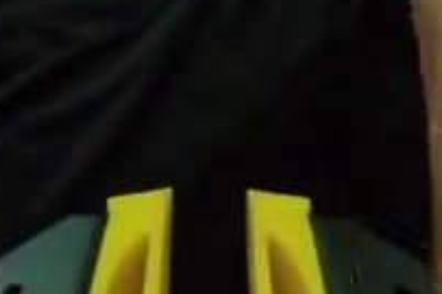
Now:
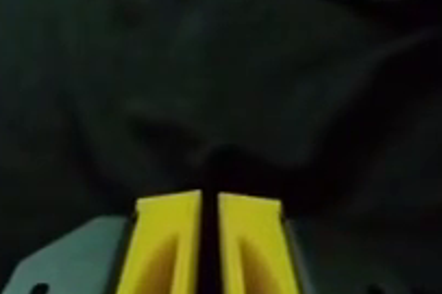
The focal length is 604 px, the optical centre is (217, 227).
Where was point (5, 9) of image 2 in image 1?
out of view
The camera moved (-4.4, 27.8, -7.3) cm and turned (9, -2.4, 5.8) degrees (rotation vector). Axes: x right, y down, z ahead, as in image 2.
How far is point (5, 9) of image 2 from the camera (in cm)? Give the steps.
Same point in image 1: out of view, so can't triangulate
Depth by eye ≈ 31.2 cm
